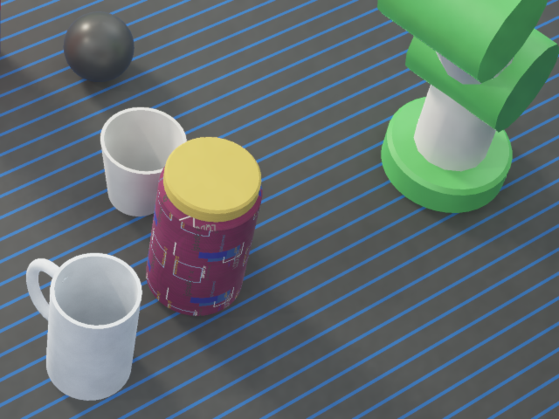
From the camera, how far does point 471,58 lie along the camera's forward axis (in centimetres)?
118.9

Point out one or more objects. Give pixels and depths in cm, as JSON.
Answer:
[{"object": "jar", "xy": [203, 225], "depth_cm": 124.1}, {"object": "ball", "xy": [99, 46], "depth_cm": 144.0}]

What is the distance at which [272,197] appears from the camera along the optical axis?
1.438 meters

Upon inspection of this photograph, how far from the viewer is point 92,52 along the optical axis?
1441 millimetres

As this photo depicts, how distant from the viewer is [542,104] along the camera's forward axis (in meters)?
1.561

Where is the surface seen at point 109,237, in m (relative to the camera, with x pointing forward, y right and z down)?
(1.383, -0.151, 0.025)

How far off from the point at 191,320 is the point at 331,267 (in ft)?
0.465

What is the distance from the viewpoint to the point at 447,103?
1.383 m

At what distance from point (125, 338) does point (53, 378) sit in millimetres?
91

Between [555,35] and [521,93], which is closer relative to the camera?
[521,93]

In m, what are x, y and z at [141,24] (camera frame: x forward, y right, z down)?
(1.545, -0.137, -0.183)

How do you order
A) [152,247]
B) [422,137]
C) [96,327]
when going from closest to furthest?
[96,327] < [152,247] < [422,137]

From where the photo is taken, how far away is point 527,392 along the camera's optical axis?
53.17 inches

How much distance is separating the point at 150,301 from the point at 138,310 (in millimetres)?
128

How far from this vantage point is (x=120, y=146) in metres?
1.397

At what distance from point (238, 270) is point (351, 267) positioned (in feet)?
0.440

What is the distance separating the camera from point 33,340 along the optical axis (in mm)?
1308
